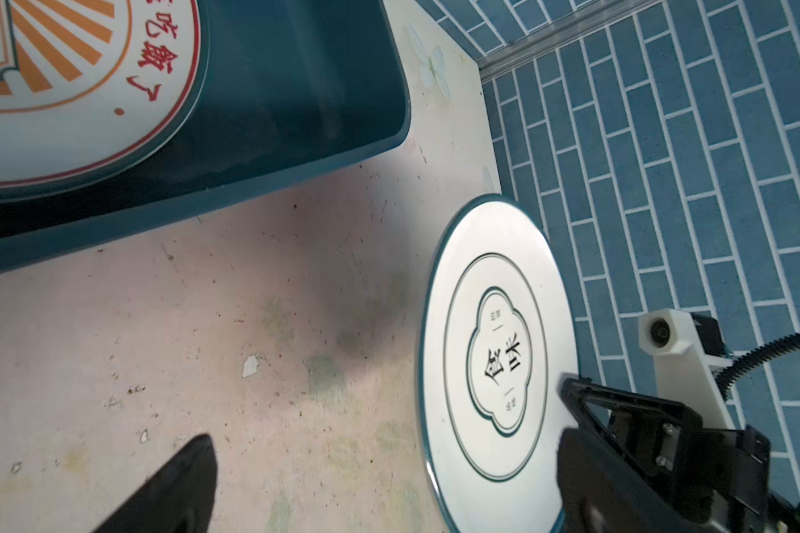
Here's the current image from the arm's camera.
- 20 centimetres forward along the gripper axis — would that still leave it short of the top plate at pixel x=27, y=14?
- no
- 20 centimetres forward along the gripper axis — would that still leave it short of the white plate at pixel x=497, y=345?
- no
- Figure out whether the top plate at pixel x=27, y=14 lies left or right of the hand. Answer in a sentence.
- Compared with the jaws, the top plate at pixel x=27, y=14 is off to the left.
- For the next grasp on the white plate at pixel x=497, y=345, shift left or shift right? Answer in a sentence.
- With the gripper as reference, the white plate at pixel x=497, y=345 sits to the right.
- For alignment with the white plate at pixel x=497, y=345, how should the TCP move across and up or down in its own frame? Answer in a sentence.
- To center the white plate at pixel x=497, y=345 on the tool axis, the gripper moves 6.5 centimetres right and 6.4 centimetres down.
